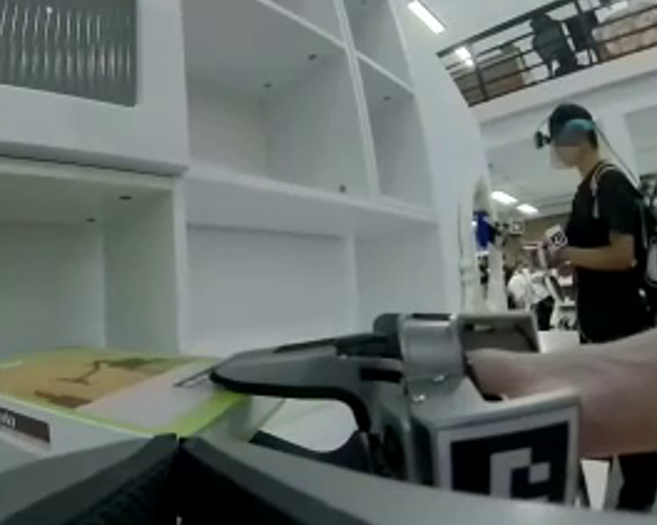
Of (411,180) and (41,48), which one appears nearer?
(41,48)

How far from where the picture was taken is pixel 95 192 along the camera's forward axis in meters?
0.332

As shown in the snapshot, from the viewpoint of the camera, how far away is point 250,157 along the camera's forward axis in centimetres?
79.9

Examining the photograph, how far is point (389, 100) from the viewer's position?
0.959 meters

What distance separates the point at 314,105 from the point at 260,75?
133mm

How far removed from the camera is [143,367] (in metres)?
0.255

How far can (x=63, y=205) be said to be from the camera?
1.167ft

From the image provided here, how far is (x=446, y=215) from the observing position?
5.634 ft

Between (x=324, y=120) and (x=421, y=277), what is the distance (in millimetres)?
453

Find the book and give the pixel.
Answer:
(85, 381)

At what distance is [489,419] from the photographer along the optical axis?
0.443 feet

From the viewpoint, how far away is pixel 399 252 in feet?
3.314

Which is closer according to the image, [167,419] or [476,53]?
[167,419]

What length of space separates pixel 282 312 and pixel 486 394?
0.682 metres

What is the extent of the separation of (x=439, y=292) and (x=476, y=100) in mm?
4664

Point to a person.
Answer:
[603, 240]

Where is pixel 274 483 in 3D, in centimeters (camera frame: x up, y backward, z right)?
(-5.2, -8.3, -0.9)

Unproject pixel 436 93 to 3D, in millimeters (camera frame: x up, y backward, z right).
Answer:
(842, -1936, 590)

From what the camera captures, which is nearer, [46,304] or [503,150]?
[46,304]
